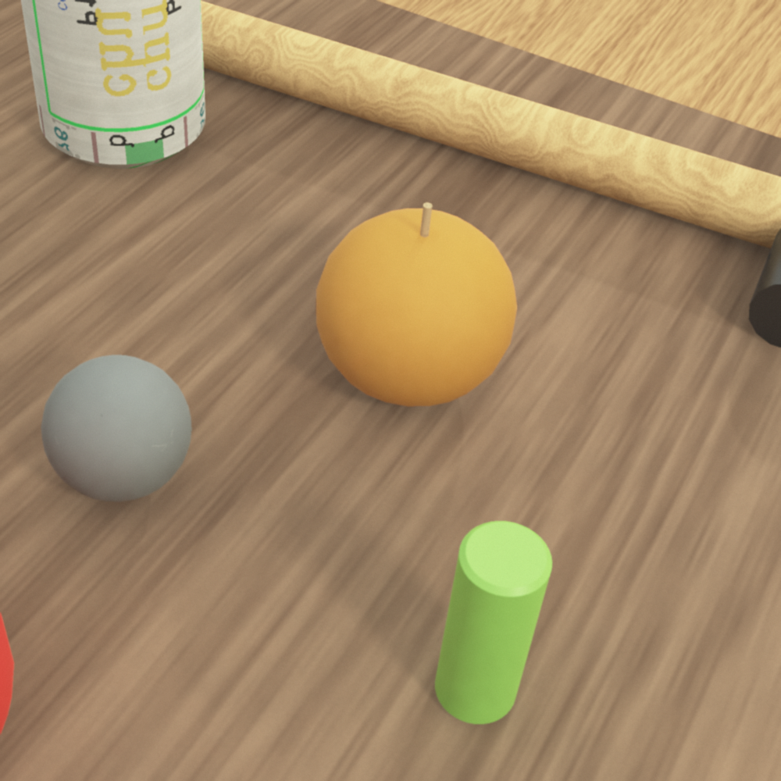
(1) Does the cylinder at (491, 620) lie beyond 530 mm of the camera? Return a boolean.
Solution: False
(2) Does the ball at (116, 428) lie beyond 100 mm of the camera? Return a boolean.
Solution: True
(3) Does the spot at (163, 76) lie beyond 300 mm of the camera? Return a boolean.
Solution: True
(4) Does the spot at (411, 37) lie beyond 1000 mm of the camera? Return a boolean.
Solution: False
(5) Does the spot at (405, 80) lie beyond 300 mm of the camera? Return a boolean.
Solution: True
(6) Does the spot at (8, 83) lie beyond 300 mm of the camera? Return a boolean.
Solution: True
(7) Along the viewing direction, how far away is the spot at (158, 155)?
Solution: Approximately 441 mm
